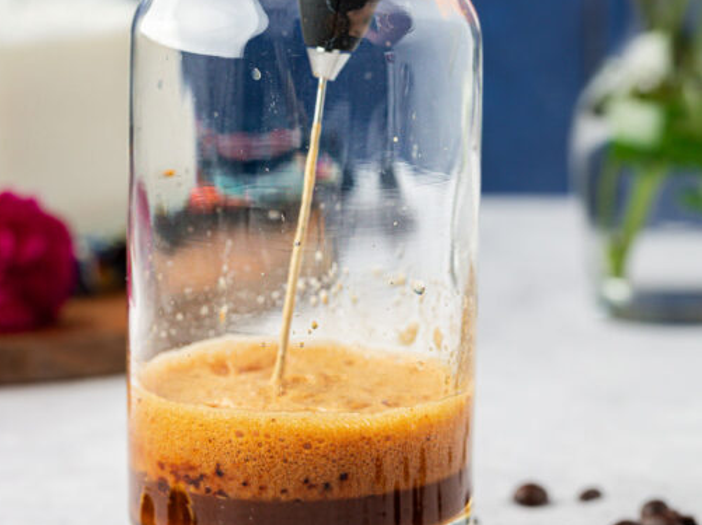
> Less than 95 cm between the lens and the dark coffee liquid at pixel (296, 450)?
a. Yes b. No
a.
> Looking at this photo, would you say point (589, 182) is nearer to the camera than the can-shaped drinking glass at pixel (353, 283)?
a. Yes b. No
b.
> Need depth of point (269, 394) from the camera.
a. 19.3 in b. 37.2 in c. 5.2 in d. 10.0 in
a.
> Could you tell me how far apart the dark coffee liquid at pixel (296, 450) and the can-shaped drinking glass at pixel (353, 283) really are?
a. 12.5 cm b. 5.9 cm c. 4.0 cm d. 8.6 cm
c.
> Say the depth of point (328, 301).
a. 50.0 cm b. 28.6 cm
a.
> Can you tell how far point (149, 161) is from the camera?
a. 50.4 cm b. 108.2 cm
a.
